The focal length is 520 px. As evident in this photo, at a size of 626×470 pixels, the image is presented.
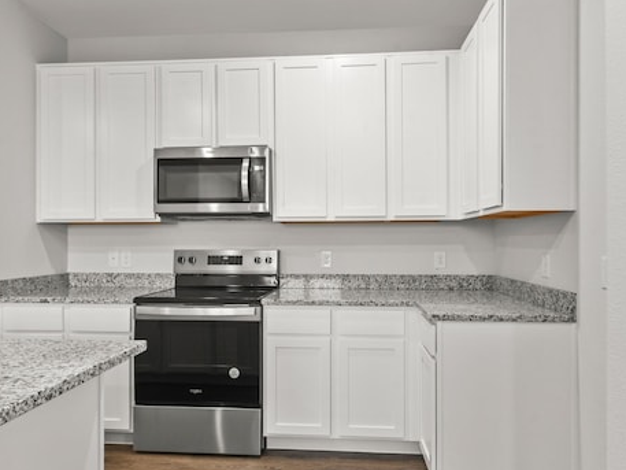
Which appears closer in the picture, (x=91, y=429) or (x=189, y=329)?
(x=91, y=429)

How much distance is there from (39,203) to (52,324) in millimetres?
835

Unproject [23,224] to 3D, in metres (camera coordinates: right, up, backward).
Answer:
(-1.81, 0.07, -3.33)

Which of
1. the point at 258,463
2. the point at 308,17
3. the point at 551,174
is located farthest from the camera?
the point at 308,17

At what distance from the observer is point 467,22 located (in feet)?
11.5

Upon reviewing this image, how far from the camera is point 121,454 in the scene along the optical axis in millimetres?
3051

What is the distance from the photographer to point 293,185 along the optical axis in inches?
130

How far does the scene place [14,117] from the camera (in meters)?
3.26

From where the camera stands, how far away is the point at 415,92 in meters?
3.21

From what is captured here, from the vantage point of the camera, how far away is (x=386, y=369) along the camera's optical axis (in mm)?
2966

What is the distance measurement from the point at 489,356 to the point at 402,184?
1280 millimetres

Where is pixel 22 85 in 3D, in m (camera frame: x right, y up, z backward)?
(-1.82, 0.94, -3.34)

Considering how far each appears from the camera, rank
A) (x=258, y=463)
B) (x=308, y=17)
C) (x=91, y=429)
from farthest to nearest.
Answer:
1. (x=308, y=17)
2. (x=258, y=463)
3. (x=91, y=429)

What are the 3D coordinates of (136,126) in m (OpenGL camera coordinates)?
(-1.14, 0.70, -3.42)

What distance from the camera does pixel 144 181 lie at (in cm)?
342

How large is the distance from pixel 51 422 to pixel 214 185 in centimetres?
213

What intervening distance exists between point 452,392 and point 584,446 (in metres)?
0.57

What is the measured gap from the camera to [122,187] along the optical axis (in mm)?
3432

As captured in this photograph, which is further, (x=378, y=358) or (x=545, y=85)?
(x=378, y=358)

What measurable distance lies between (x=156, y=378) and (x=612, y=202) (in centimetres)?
271

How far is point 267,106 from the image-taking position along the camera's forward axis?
10.9 feet

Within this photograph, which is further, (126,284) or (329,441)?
(126,284)

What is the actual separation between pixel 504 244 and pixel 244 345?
1696mm
